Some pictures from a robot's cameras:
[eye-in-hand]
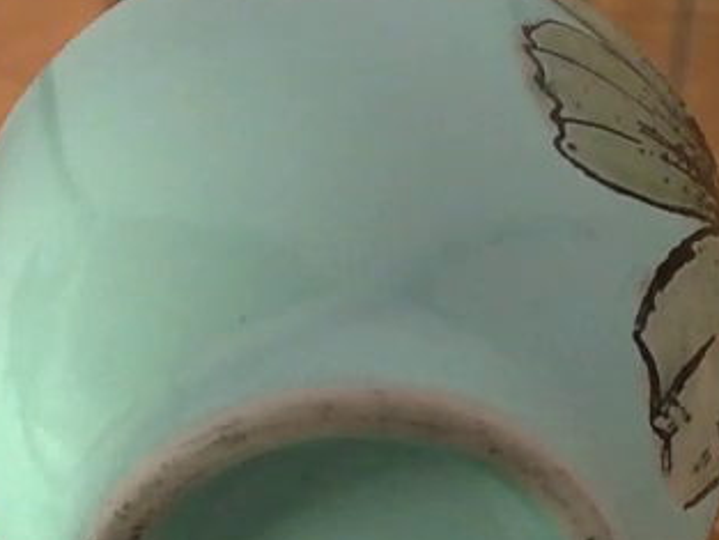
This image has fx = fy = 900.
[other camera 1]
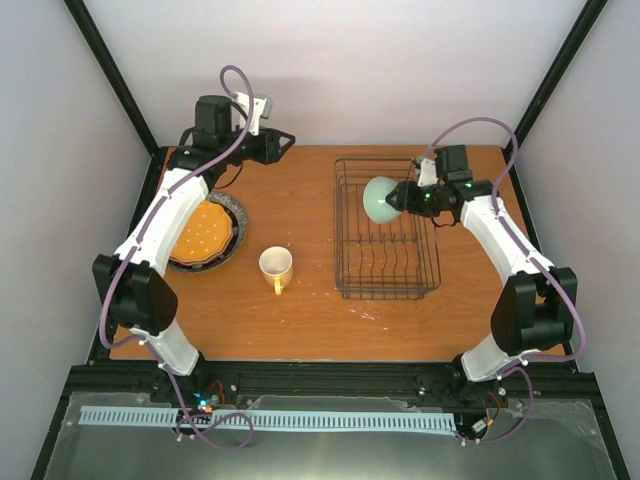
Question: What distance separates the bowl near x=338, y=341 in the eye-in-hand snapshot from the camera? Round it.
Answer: 8 cm

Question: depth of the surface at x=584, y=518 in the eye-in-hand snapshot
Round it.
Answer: 8 cm

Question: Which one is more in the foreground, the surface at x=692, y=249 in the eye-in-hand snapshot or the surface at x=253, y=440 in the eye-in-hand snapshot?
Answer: The surface at x=253, y=440 in the eye-in-hand snapshot

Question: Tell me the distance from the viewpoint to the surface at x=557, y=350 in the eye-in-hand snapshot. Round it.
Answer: 9 cm

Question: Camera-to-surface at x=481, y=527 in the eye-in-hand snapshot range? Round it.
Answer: 9 cm

